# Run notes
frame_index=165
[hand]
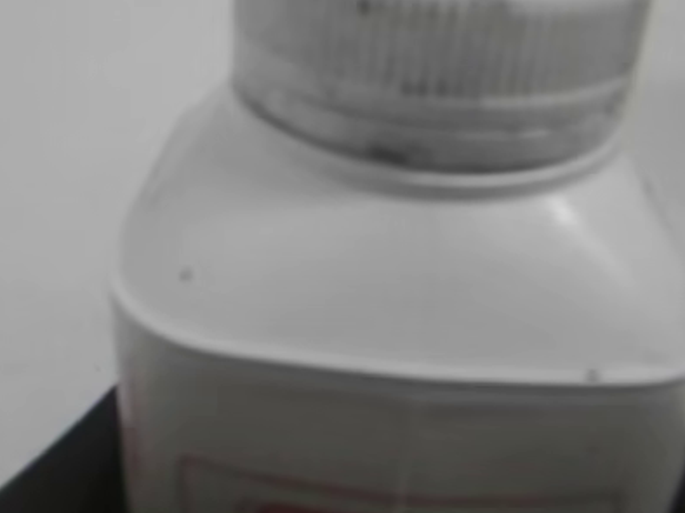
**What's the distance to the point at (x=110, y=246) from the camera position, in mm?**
242 millimetres

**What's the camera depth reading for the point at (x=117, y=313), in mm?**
209 millimetres

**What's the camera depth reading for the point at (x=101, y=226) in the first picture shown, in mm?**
249 millimetres

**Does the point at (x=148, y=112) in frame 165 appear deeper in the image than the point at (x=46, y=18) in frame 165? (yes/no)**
no

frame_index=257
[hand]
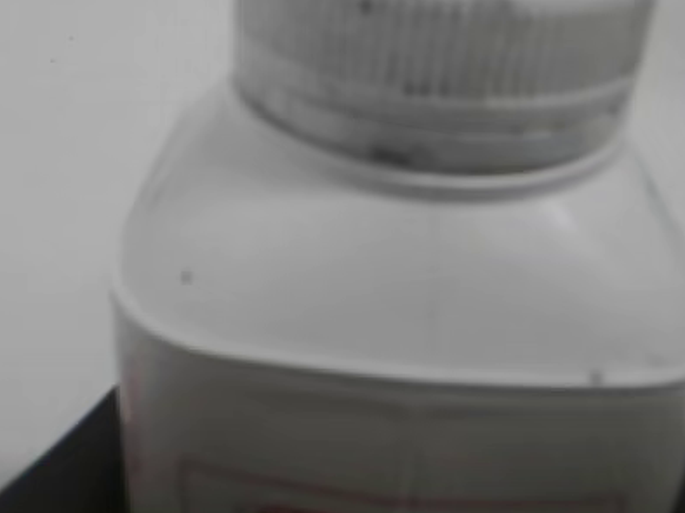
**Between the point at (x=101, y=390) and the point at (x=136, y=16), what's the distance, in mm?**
210 millimetres

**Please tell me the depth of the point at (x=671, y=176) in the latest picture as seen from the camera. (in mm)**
289 millimetres

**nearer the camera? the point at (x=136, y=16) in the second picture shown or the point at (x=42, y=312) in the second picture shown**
the point at (x=42, y=312) in the second picture shown

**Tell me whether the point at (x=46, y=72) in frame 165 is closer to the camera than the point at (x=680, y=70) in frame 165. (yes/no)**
yes

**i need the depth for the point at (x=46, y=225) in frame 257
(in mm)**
237 millimetres

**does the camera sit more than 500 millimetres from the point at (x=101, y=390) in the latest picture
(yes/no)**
no

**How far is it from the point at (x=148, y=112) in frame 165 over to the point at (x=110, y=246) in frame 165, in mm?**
86 millimetres

